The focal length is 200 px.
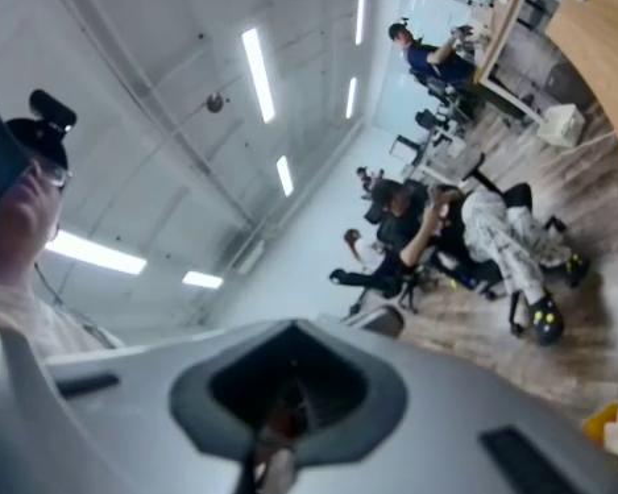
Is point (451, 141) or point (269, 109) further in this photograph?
point (451, 141)

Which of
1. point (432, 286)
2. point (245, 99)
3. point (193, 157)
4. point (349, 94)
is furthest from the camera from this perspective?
point (349, 94)

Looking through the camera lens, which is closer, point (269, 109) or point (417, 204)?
point (417, 204)

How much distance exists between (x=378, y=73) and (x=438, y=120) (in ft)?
7.104

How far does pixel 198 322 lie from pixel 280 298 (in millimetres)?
2242

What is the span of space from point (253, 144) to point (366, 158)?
131.77 inches

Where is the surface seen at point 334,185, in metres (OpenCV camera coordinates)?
(0.707, -1.693, 5.251)

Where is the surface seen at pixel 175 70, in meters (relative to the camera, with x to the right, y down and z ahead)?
(-1.544, -2.038, 1.467)

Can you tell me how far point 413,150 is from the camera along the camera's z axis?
2.775m

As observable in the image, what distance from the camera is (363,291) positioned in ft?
15.161

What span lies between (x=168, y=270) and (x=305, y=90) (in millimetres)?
4869

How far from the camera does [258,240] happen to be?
474.5cm

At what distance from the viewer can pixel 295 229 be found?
5.092 m

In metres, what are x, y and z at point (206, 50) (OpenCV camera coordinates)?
(-1.271, -2.455, 1.577)

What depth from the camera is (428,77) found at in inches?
53.62

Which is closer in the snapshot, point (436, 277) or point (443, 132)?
point (436, 277)

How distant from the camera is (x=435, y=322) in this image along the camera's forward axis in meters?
1.620

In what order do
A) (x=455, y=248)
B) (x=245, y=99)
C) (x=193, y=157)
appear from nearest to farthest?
(x=455, y=248)
(x=193, y=157)
(x=245, y=99)

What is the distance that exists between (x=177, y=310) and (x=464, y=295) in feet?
15.970

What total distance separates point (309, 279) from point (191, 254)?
8.805 ft

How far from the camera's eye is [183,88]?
1.711 metres

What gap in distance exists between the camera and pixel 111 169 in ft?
4.800

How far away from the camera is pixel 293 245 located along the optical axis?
5.007 metres
